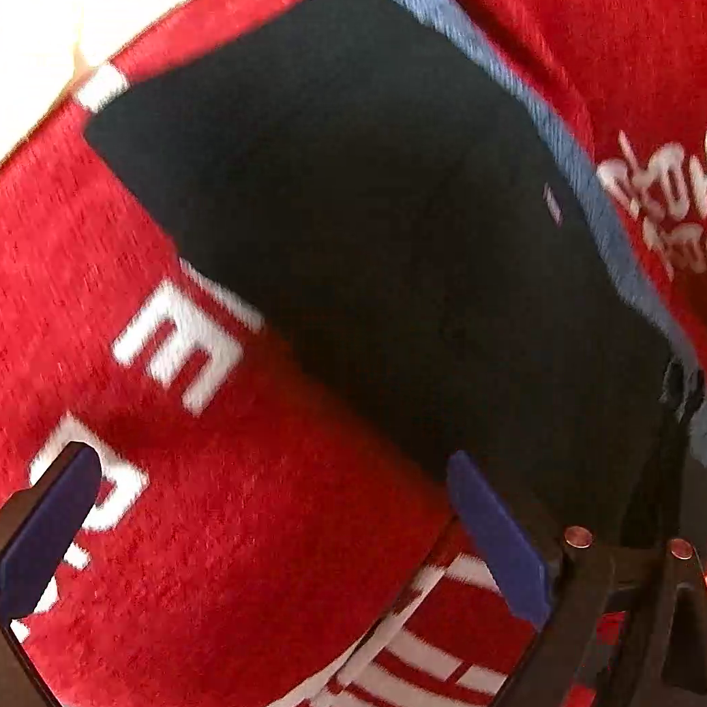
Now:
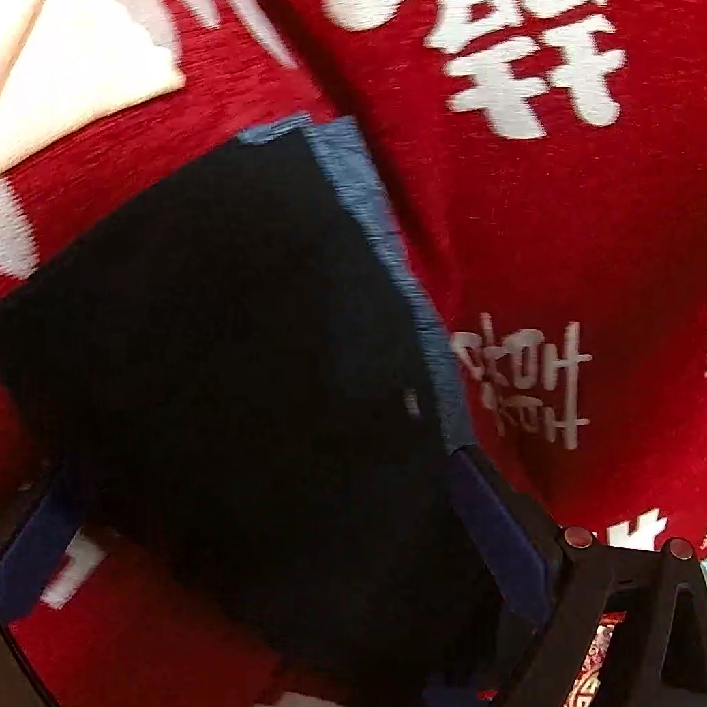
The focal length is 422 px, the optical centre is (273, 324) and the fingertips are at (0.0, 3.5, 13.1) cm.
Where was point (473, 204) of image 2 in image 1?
[561, 19]
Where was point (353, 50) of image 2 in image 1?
out of view
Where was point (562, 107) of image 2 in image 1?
out of view
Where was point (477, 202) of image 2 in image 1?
[564, 17]
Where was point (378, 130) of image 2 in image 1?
out of view
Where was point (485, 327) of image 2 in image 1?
[625, 151]
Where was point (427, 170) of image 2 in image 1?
out of view
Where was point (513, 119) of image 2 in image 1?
out of view
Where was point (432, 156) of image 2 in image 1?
out of view
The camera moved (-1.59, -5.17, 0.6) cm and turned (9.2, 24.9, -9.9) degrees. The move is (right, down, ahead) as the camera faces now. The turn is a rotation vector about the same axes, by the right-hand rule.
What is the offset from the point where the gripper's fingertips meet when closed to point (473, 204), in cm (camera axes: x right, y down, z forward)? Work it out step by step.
Match in image 1: (561, 19)
Lens distortion: too large to triangulate
Depth ≈ 25.1 cm
Right of the camera ≈ 13.4 cm
Down from the camera ≈ -8.0 cm
From the fingertips = (right, down, depth) − fingertips = (13.4, -8.0, 25.1) − (0.0, 3.5, 13.1) = (13.4, -11.5, 12.0) cm
Between the fingers? no
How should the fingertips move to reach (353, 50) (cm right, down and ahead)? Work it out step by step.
Match in image 1: out of view, so can't triangulate
Depth ≈ 20.0 cm
Right of the camera ≈ 4.6 cm
Down from the camera ≈ -15.6 cm
From the fingertips = (right, down, depth) − fingertips = (4.6, -15.6, 20.0) − (0.0, 3.5, 13.1) = (4.6, -19.1, 6.9) cm
Between the fingers? no
